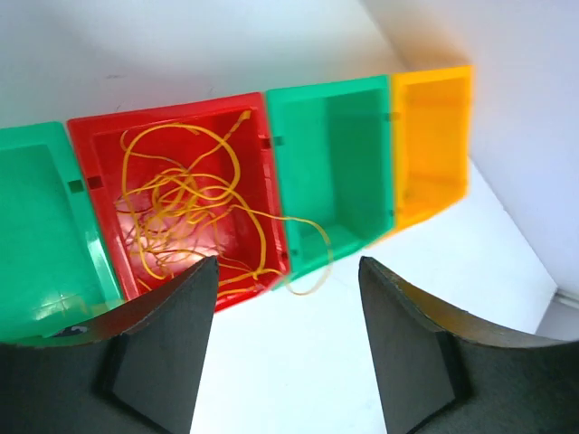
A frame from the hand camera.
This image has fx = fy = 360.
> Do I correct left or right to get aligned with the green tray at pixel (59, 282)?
left
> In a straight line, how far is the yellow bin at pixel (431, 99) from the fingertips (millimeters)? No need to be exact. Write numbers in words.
three hundred nineteen millimetres
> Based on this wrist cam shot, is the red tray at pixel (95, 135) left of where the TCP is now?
yes
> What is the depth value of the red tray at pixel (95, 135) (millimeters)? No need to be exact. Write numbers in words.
one hundred ninety-two millimetres
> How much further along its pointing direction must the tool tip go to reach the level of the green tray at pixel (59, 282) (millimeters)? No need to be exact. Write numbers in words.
fifty-one millimetres
